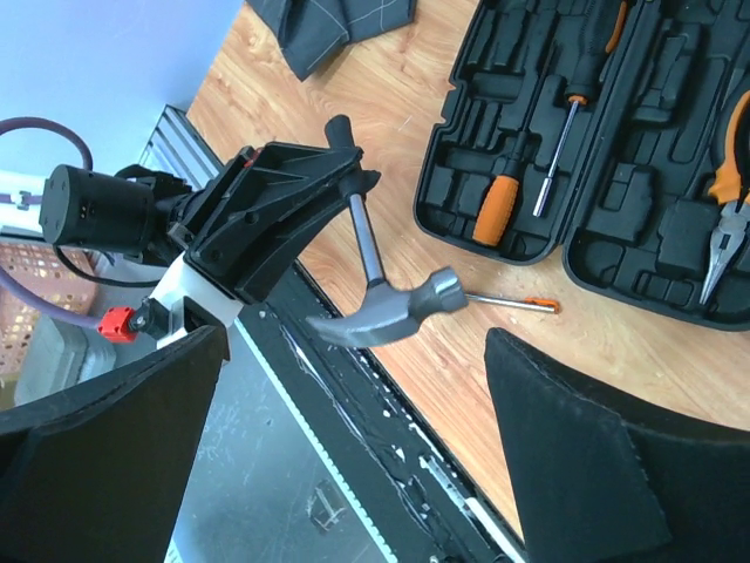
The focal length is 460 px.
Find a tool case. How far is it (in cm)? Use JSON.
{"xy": [631, 216], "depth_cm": 34.9}
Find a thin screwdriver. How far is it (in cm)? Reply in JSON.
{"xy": [592, 61], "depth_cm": 36.9}
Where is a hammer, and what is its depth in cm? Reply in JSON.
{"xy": [391, 313], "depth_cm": 19.8}
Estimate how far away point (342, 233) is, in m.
0.547
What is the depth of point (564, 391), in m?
0.092
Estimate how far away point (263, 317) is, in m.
0.609
